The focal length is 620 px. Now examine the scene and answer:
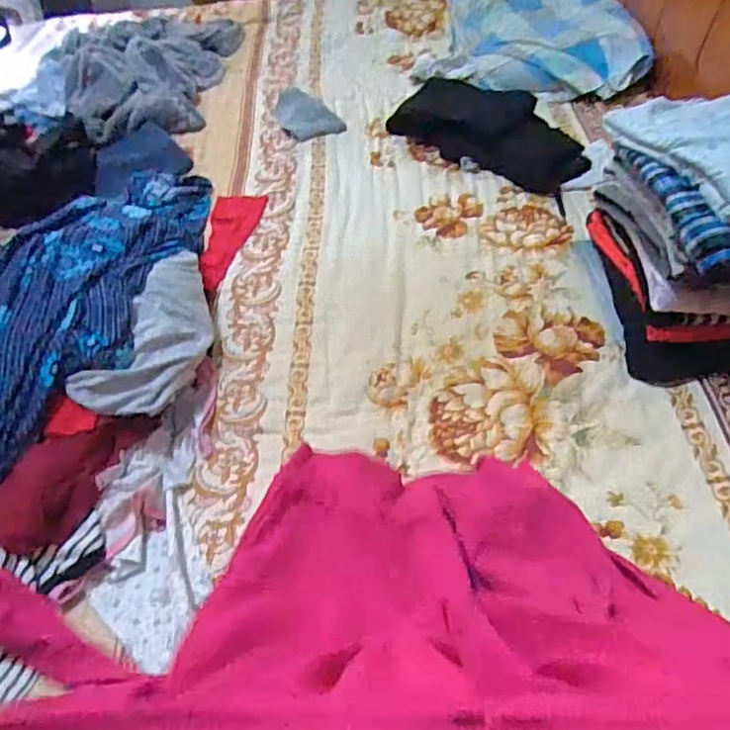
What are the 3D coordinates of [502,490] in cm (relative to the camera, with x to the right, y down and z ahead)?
(14.4, 13.1, 64.7)

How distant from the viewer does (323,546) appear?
606 millimetres

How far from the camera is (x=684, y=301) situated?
692 millimetres

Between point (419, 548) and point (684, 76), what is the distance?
92.9 centimetres

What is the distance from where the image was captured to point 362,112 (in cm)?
120.1

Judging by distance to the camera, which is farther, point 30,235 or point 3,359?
point 30,235

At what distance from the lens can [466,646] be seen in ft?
1.42

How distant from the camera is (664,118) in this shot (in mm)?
726

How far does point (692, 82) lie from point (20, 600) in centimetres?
119.4

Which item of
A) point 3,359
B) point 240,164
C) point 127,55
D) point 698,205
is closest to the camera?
point 698,205

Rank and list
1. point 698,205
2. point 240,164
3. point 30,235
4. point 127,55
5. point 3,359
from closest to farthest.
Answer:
point 698,205 < point 3,359 < point 30,235 < point 240,164 < point 127,55

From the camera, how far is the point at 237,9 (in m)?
1.59

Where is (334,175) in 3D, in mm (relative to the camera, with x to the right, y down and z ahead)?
(-53, -330, 1078)

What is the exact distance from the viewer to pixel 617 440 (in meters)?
0.72

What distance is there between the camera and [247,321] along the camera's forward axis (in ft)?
2.88

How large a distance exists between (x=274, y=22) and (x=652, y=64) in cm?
89.5

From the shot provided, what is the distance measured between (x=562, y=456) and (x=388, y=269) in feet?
1.25

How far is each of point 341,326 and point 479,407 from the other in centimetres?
22.4

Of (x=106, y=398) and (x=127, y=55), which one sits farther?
(x=127, y=55)

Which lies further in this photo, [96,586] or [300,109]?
[300,109]

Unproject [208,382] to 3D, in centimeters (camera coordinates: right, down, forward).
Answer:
(-20.6, 2.3, 81.2)

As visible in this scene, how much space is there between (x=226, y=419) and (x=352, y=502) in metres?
0.22

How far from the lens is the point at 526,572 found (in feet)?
1.84
